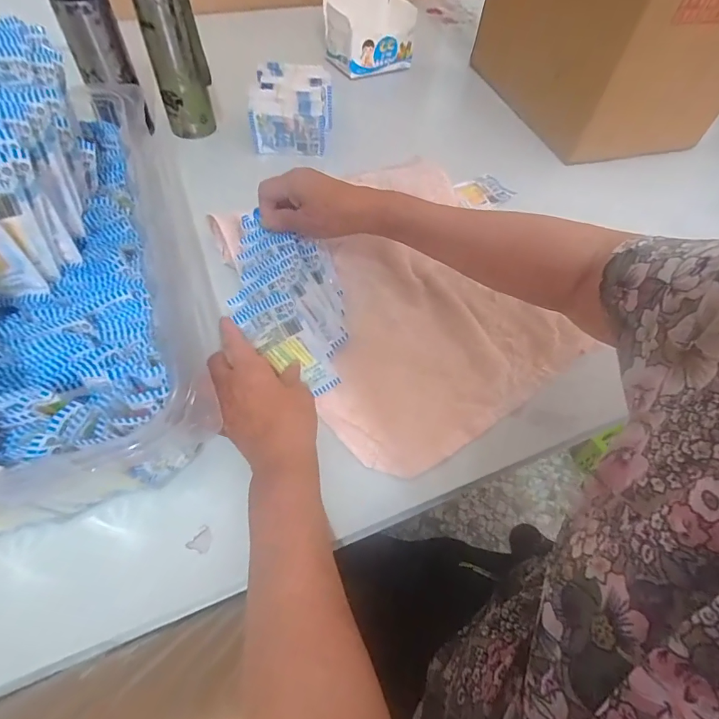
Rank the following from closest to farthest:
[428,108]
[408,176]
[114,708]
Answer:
[114,708] → [408,176] → [428,108]

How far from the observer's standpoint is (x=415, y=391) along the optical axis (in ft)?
1.33

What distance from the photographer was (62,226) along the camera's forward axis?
318 millimetres

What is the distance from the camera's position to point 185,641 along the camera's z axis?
31.2 cm

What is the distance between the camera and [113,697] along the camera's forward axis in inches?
11.02

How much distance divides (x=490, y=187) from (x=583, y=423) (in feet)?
1.25

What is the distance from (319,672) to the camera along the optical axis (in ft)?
0.61

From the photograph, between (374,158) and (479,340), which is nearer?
(479,340)

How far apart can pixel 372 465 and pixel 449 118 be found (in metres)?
0.91

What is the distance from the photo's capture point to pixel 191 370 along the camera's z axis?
393 millimetres

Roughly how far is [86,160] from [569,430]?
51.6cm

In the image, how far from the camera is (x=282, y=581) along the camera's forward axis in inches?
8.84

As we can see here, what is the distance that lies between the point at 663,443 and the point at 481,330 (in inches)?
9.34

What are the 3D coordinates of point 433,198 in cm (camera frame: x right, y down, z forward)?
(10.0, -21.9, 55.3)

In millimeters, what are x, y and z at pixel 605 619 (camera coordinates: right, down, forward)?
(119, 126, 197)

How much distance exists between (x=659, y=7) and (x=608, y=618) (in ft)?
2.25

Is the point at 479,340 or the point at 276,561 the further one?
the point at 479,340

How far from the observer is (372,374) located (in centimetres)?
41.5

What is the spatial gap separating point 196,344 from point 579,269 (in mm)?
370

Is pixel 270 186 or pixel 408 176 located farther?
pixel 408 176

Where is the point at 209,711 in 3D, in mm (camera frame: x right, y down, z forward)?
(-96, 226, 261)

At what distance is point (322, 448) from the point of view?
1.205ft

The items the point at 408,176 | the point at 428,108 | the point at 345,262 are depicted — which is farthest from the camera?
the point at 428,108
